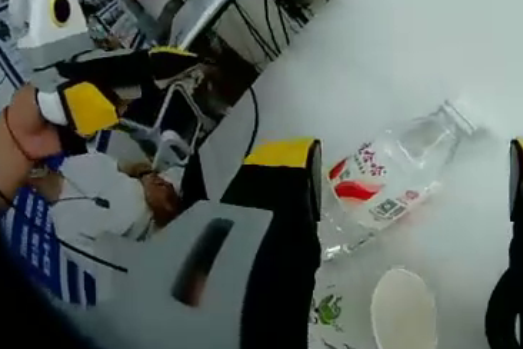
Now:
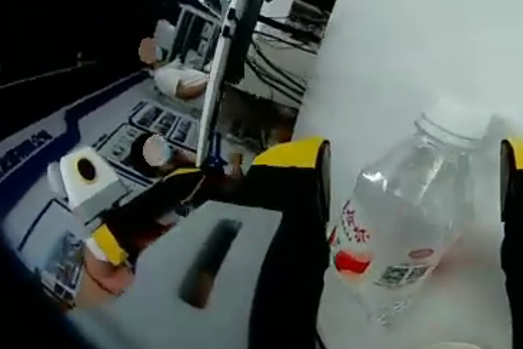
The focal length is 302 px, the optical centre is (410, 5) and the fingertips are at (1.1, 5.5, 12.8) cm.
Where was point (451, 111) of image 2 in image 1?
[464, 104]
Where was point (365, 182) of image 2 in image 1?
[384, 133]
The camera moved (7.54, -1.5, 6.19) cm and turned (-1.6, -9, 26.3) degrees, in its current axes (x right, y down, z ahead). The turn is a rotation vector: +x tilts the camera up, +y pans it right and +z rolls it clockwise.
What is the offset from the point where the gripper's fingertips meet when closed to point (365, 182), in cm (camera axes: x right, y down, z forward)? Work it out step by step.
In image 1: (384, 133)
Lens distortion: too large to triangulate
Depth by eye ~ 13.3 cm
Right of the camera ~ -2.3 cm
Down from the camera ~ 9.0 cm
Offset = (right, down, depth) - fingertips = (-2.3, 9.0, 13.3) - (1.1, 5.5, 12.8) = (-3.4, 3.5, 0.5) cm
If I closed now, would that point be between the fingertips? no
